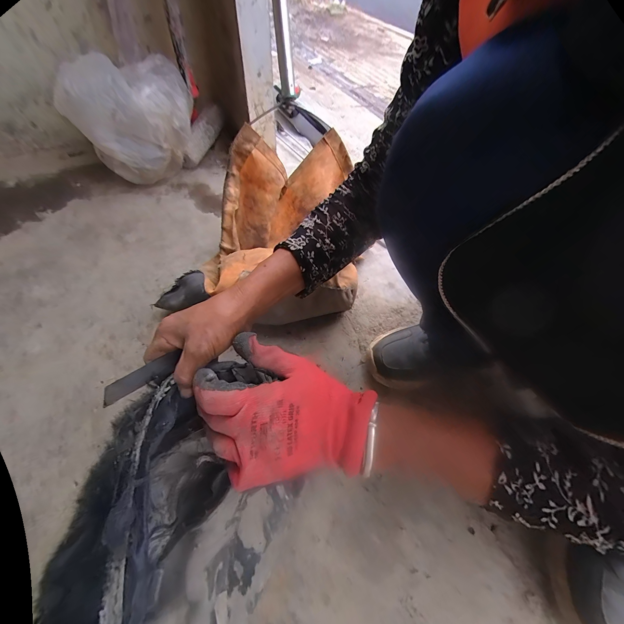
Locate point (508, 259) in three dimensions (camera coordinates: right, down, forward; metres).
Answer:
(0.175, -0.046, 0.238)

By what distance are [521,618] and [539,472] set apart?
30.8 centimetres

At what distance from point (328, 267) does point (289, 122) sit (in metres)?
0.868

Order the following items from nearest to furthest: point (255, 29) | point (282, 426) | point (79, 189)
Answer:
point (282, 426)
point (255, 29)
point (79, 189)

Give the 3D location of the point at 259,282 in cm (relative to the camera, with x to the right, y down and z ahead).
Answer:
(-5.7, -3.1, 28.9)

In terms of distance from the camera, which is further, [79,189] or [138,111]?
[79,189]

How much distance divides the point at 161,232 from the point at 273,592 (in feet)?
2.231

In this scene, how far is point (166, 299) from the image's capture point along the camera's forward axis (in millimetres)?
481

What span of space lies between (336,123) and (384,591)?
1.646 metres

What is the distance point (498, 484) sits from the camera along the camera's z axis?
183 millimetres

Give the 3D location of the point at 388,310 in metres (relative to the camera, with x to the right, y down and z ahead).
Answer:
(0.160, -0.003, 0.561)

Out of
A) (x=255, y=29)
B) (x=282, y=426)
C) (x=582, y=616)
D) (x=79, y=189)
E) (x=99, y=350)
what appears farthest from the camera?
(x=79, y=189)

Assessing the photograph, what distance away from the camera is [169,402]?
0.261m

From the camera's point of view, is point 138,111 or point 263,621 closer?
point 263,621

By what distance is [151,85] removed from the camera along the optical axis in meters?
0.596

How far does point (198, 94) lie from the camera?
0.733 m

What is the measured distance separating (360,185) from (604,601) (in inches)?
21.26

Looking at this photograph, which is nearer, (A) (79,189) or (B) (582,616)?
(B) (582,616)

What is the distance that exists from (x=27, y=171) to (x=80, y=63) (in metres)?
0.453

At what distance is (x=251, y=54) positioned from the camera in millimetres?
612

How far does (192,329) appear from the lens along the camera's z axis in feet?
0.846

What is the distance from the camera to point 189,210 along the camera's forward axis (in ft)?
2.247

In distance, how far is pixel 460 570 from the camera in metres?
0.337
